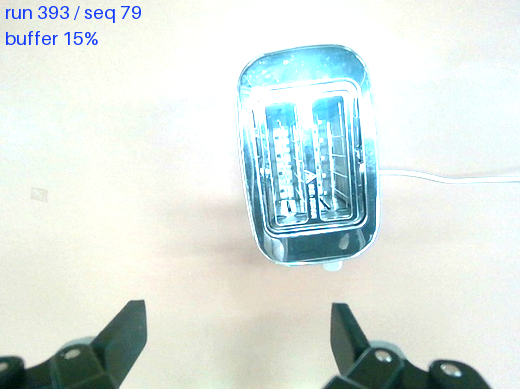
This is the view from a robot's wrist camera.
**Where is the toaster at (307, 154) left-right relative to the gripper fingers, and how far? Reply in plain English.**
In the left-right direction, the toaster at (307, 154) is displaced from the claw by 6.5 centimeters right.

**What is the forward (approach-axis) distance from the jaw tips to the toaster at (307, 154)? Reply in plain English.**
To be level with the toaster at (307, 154), the gripper must still advance 21.0 centimeters.

